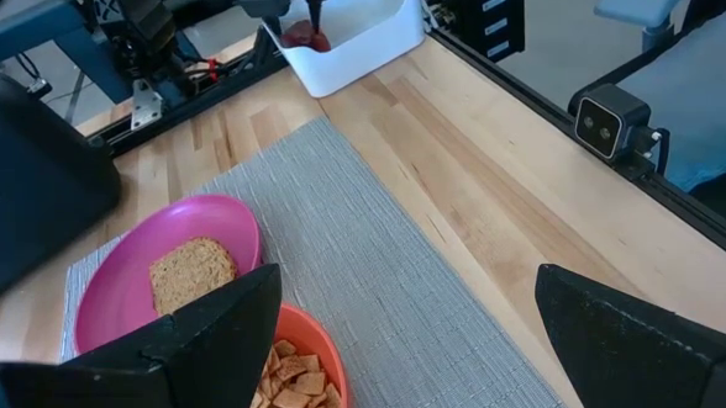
1. Pixel (600, 121) — depth?
A. 297.7 cm B. 66.0 cm C. 31.1 cm D. 140.2 cm
C
2. Give me the range from the camera to pixel (422, 17).
A. 56.5 cm B. 151.5 cm C. 92.5 cm D. 248.0 cm
A
3. Which object has the greater depth, pixel (462, 335) or pixel (208, 316)?
A. pixel (208, 316) B. pixel (462, 335)
B
4. Which of the two, pixel (174, 196) or pixel (552, 134), is further from the camera?
A. pixel (552, 134) B. pixel (174, 196)
B
5. Find the depth of pixel (722, 261).
A. 25.6 cm B. 47.1 cm C. 13.9 cm D. 86.7 cm
A
6. how far is pixel (462, 335) from pixel (552, 134) in real life
A. 2.0 cm B. 9.7 cm C. 21.2 cm D. 4.5 cm
C
7. I'd like to know the distance between pixel (722, 261) and pixel (174, 196).
A. 54.1 cm B. 18.8 cm C. 26.8 cm D. 38.1 cm
A
